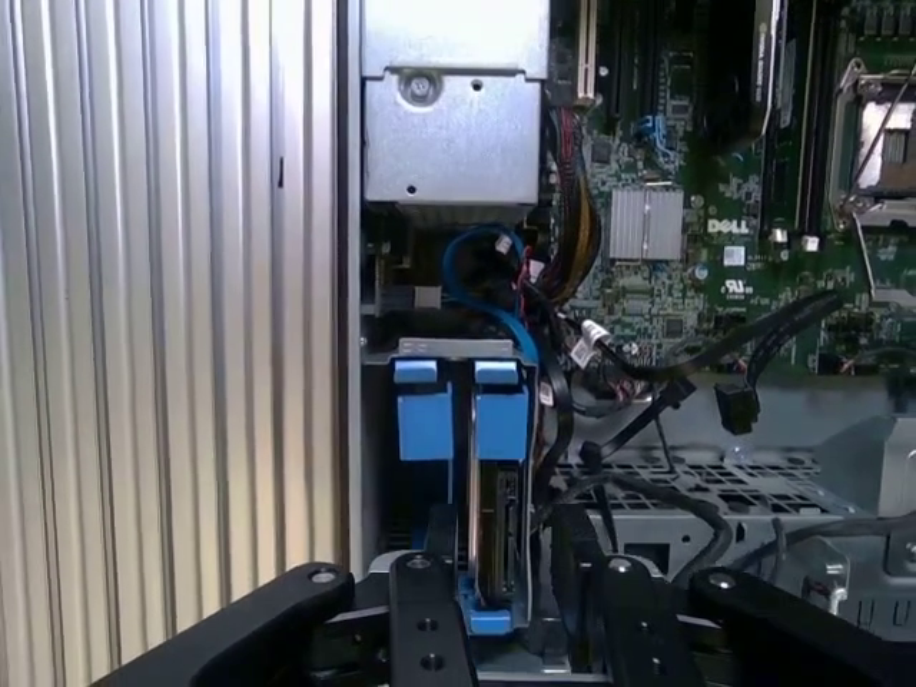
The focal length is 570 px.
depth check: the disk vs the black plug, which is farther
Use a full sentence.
From the camera's viewpoint, the farther of the disk and the black plug is the disk.
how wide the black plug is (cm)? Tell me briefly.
In reality, the black plug is 1.2 cm wide.
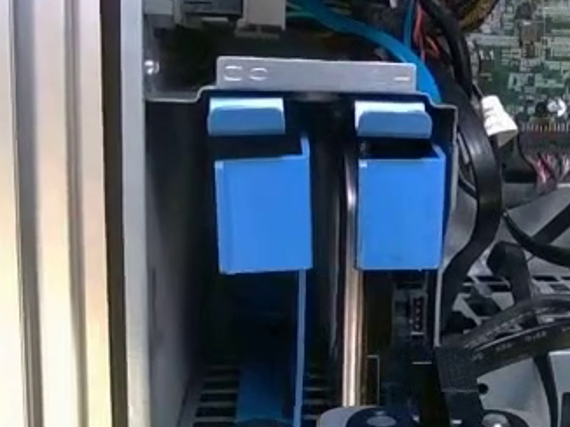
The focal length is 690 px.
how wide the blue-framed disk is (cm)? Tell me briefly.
In reality, the blue-framed disk is 2.1 cm wide.
